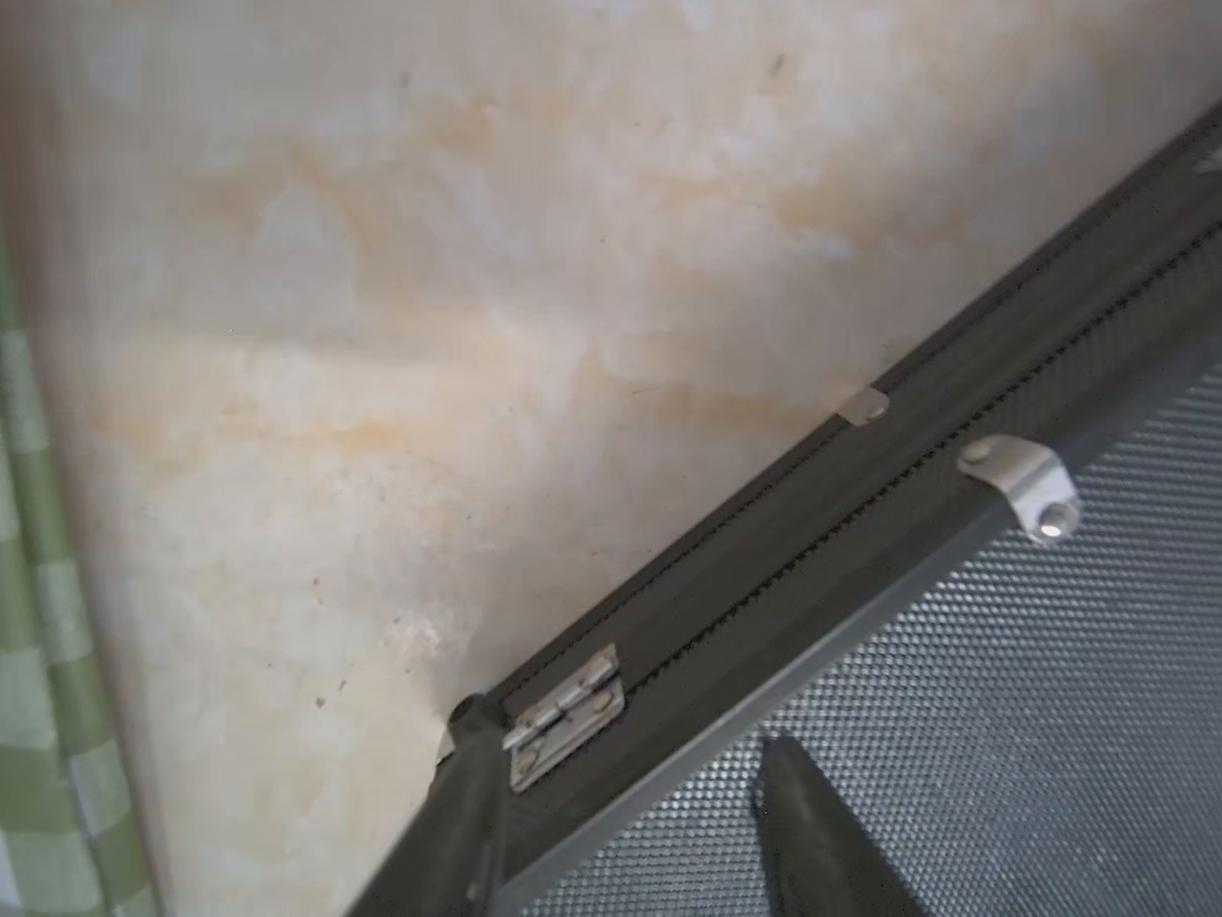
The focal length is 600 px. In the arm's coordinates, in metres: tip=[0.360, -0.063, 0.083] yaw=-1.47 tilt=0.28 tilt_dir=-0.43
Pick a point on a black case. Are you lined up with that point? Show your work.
Black case: at (792, 586)
Where the gripper would land: (567, 536)
Error right in the image ≈ 0.042 m
Error up in the image ≈ 0.009 m (as if seen from straight overhead; perspective puts the point's pixel below the landing spot)
Image right, in the arm's axes = (cos(yaw), sin(yaw)) = (cos(-1.47), sin(-1.47)) = (0.101, -0.995)
Image up, in the arm's axes = (-sin(yaw), cos(yaw)) = (0.995, 0.101)
Move = error right × image right + error up × image up = 0.042 × (0.101, -0.995) + 0.009 × (0.995, 0.101) = (0.013, -0.041) m
Goal = tip + move = (0.360, -0.063) + (0.013, -0.041) = (0.373, -0.104) m
Length of the move = √(0.013² + (-0.041)²) = 0.043 m
Lined up (within 0.02 m)? 0.043 ≥ 0.02, so no
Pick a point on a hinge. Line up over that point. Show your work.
Hinge: at (579, 707)
Where the gripper would land: (567, 536)
Error right in the image ≈ 0.000 m
Error up in the image ≈ -0.022 m
Image right, in the arm's axes = (cos(yaw), sin(yaw)) = (cos(-1.47), sin(-1.47)) = (0.101, -0.995)
Image up, in the arm's axes = (-sin(yaw), cos(yaw)) = (0.995, 0.101)
Move = error right × image right + error up × image up = 0.000 × (0.101, -0.995) + (-0.022) × (0.995, 0.101) = (-0.022, -0.002) m
Goal = tip + move = (0.360, -0.063) + (-0.022, -0.002) = (0.338, -0.065) m
Length of the move = √((-0.022)² + (-0.002)²) = 0.022 m
Lined up before moving (within 0.02 m)? 0.022 ≥ 0.02, so no
